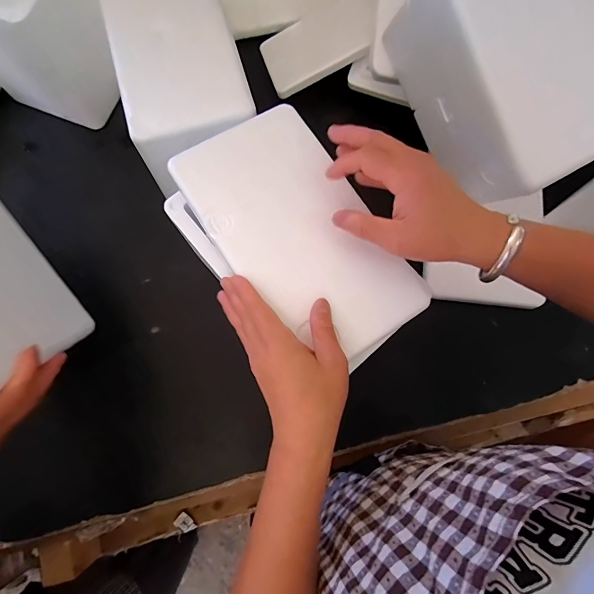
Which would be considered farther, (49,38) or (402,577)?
(49,38)

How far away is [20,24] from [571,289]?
0.616m

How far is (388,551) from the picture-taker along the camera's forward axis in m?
0.240

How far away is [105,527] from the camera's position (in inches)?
18.00

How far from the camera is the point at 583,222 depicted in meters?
0.453

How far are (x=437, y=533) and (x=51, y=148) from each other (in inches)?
28.90

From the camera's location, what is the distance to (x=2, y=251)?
372 mm

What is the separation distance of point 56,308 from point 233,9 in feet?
1.755

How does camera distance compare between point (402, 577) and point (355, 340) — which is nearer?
point (402, 577)

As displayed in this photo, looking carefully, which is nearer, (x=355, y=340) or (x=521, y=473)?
(x=521, y=473)

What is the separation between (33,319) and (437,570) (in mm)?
402

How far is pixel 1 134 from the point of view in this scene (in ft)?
1.865

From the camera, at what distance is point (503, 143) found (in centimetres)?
40.1

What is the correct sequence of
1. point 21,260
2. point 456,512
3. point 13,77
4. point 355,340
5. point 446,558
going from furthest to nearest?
1. point 13,77
2. point 21,260
3. point 355,340
4. point 456,512
5. point 446,558

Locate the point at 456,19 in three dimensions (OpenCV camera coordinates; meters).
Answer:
(0.158, -0.274, 0.376)

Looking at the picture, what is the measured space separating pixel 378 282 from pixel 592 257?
0.167 m

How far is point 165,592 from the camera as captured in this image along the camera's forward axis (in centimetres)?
80.2

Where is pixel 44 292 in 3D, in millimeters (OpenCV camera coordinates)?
(-271, -5, 396)

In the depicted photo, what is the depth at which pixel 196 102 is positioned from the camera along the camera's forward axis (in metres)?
0.416

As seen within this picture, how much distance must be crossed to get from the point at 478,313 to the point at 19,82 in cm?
71.8

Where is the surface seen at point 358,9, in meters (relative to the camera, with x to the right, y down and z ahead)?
(0.095, -0.443, 0.585)

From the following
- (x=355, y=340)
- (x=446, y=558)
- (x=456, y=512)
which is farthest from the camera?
(x=355, y=340)

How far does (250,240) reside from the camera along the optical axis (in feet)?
1.149
